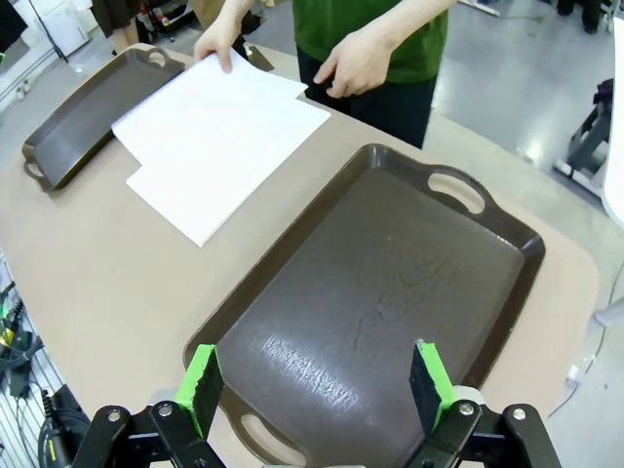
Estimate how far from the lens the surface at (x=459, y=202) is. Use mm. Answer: 437
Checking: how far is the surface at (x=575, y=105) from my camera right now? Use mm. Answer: 1639
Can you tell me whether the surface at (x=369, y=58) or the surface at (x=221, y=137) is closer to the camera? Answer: surface at (x=369, y=58)
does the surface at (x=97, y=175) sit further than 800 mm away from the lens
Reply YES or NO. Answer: NO
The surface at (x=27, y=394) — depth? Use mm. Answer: 515
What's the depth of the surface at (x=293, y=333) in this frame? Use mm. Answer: 388
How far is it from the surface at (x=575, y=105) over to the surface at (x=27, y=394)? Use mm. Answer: 2771
